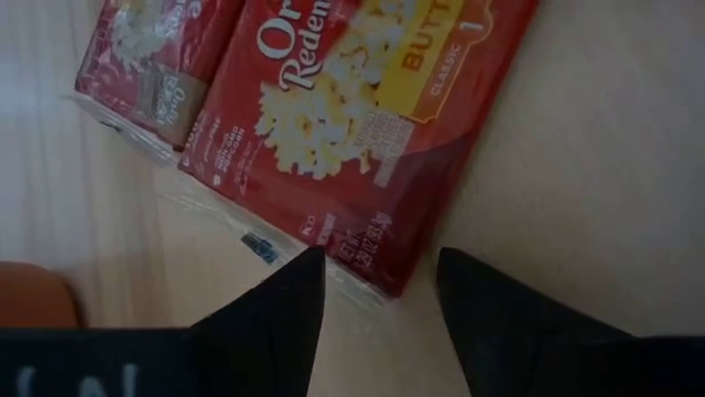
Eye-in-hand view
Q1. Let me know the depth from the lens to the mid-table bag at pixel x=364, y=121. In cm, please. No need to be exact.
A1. 11 cm

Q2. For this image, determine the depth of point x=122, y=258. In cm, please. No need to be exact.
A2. 17 cm

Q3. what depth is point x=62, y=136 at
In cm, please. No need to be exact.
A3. 20 cm

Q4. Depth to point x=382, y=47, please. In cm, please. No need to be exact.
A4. 11 cm

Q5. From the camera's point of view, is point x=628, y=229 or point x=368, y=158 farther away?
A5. point x=368, y=158

